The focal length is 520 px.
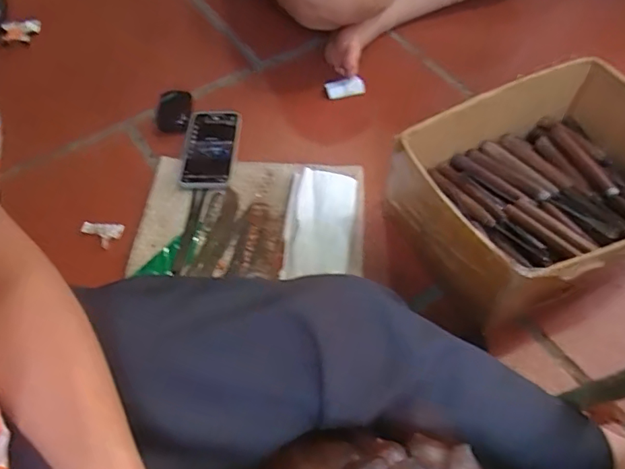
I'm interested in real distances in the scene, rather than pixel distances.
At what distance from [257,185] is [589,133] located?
470 mm

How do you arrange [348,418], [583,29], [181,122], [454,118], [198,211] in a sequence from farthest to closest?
[583,29], [181,122], [198,211], [454,118], [348,418]

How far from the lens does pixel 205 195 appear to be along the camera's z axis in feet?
2.41

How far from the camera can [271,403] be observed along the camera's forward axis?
1.245ft

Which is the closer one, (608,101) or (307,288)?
(307,288)

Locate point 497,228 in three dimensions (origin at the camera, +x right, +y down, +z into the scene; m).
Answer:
(0.226, -0.008, 0.632)

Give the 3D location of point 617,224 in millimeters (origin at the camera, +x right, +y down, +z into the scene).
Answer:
(369, -12, 627)

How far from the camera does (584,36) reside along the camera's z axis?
3.125ft

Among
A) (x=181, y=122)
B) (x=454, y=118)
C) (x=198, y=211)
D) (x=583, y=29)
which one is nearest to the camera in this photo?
(x=454, y=118)

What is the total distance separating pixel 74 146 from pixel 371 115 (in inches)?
18.54

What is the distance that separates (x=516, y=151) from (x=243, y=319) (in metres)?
0.50

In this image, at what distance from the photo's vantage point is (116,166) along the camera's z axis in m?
0.76

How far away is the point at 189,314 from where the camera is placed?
39.3 cm

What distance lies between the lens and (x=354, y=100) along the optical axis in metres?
0.86

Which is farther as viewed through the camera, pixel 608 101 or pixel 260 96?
pixel 260 96

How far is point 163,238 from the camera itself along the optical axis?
27.33 inches

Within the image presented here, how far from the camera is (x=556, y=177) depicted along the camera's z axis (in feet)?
2.21

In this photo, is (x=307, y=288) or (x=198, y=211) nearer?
(x=307, y=288)

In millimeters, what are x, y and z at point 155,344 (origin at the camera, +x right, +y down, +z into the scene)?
(-114, 80, 374)

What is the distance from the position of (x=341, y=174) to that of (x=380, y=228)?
99 mm

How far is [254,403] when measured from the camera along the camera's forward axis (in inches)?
14.77

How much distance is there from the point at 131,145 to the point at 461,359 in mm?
585

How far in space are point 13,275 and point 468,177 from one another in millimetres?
536
